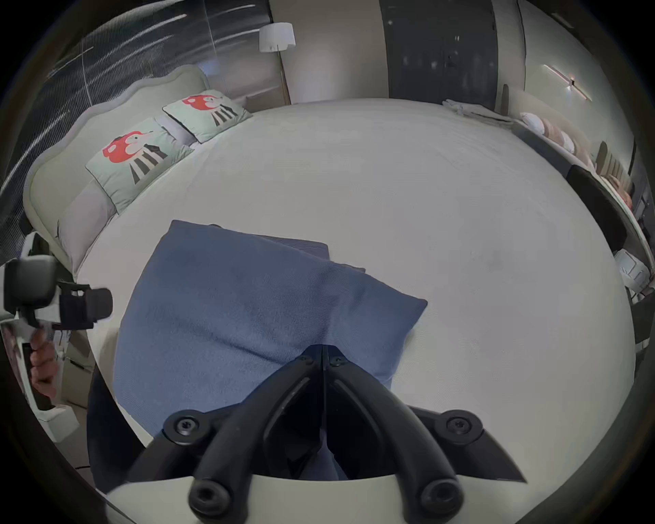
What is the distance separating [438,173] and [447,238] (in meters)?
0.14

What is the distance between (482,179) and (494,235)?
0.443 feet

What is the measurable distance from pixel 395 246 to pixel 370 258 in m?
0.03

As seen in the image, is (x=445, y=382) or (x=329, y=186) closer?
(x=445, y=382)

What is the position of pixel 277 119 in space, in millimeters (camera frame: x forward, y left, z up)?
(639, 204, 589)

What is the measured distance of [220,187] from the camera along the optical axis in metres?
0.29

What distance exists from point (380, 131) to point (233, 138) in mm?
533

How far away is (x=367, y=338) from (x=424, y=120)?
63.8cm

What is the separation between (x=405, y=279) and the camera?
14.4 cm

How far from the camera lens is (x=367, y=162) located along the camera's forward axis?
0.871 ft

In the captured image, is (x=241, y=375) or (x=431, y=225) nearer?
(x=241, y=375)

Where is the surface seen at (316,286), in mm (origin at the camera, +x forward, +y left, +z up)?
(133, 7, -16)

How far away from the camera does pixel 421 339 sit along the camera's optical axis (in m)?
0.12

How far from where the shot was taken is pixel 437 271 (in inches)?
5.65

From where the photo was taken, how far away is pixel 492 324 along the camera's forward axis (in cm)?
10.8

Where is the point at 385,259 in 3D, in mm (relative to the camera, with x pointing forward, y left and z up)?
(157, -49, 3)

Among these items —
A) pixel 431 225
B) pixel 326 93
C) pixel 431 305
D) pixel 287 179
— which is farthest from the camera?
pixel 326 93

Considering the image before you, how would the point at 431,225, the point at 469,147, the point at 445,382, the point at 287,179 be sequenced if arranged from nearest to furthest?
1. the point at 445,382
2. the point at 431,225
3. the point at 287,179
4. the point at 469,147

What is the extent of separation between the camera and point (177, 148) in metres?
0.56

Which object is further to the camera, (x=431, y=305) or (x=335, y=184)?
(x=335, y=184)

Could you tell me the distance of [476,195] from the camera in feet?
0.64

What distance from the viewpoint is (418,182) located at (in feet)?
0.72

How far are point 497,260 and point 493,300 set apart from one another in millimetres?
47
